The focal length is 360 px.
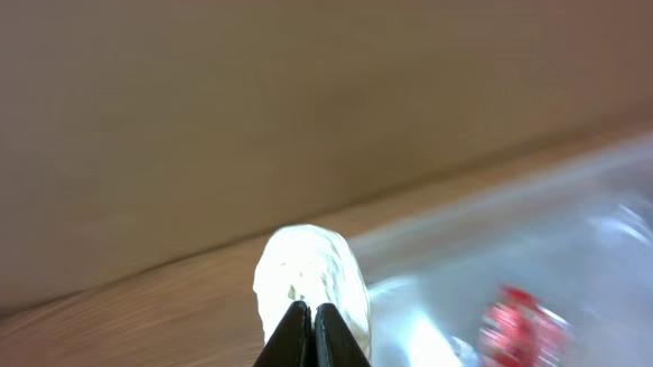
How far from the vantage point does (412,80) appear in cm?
32.0

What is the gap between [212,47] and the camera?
0.246m

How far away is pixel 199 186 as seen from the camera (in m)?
0.364

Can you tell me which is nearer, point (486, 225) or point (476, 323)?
point (476, 323)

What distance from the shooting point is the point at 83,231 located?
374mm

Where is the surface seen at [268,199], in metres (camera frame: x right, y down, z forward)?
(-0.067, 0.019, 0.413)

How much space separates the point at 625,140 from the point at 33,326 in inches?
31.15

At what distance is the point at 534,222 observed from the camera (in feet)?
1.232

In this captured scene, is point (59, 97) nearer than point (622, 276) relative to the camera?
Yes

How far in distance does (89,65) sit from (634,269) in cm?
47.6

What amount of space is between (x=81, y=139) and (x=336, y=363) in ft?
0.982

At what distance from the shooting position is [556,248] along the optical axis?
1.196 feet

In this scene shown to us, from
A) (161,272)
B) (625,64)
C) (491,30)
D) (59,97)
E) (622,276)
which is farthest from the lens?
(161,272)

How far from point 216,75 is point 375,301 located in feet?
0.879

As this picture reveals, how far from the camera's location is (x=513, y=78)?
34.9 centimetres

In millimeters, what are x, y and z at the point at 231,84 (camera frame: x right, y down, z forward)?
(-73, -76, 275)

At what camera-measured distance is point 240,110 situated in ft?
0.977

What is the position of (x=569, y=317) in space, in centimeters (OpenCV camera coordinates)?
(21.8, 12.0, 33.1)

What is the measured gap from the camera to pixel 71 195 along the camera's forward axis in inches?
12.83

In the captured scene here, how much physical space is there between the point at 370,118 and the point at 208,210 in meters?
0.204

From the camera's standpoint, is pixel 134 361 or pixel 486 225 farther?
pixel 134 361

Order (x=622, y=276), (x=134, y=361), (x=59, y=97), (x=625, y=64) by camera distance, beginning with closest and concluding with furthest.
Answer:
(x=59, y=97), (x=622, y=276), (x=625, y=64), (x=134, y=361)

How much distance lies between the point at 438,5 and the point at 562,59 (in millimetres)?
160
